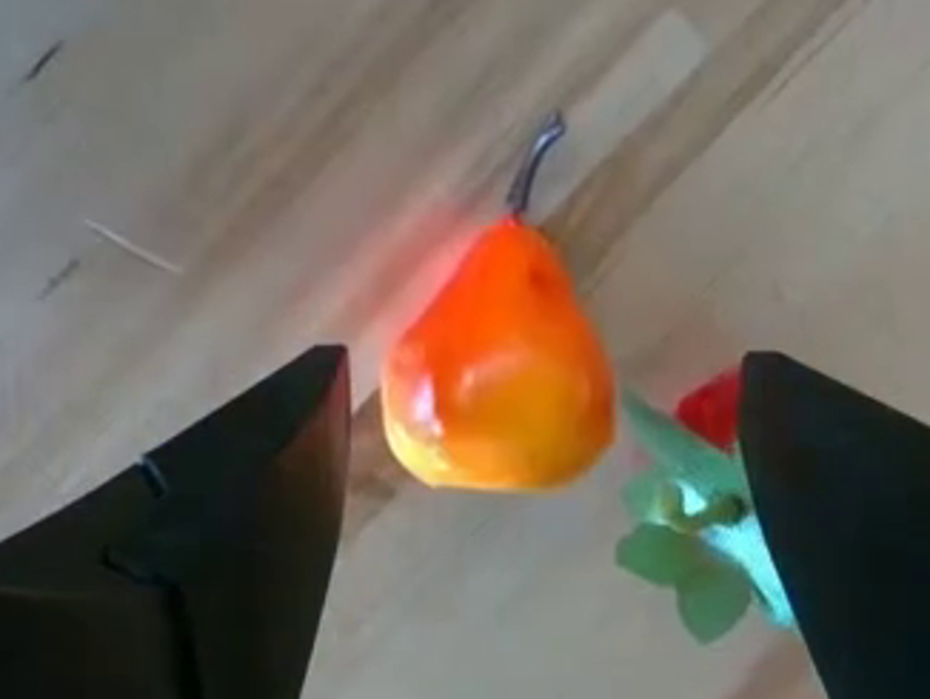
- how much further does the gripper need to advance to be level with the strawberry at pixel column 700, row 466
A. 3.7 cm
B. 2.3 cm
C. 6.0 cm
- B
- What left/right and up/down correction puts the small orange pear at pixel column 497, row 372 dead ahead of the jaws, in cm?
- 0.5 cm to the left; 0.3 cm up
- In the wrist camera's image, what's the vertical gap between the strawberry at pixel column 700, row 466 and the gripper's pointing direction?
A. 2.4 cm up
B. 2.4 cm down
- B
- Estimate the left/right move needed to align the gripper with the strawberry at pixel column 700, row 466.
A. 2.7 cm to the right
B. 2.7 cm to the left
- A
